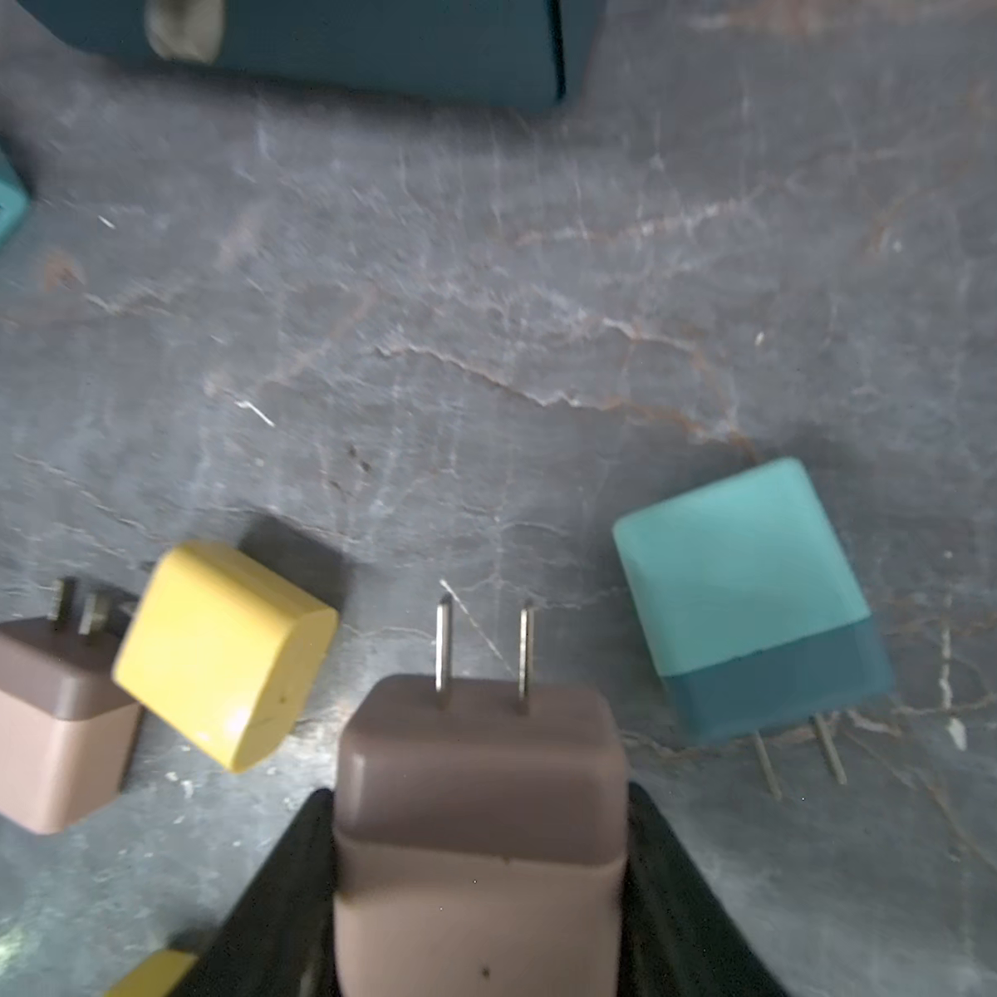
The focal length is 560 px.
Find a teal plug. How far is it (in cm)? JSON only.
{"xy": [749, 596], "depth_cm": 11.1}
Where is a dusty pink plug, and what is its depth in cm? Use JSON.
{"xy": [478, 758], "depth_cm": 7.6}
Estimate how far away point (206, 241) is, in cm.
18.4
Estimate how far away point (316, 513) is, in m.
0.166
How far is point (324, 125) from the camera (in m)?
0.176
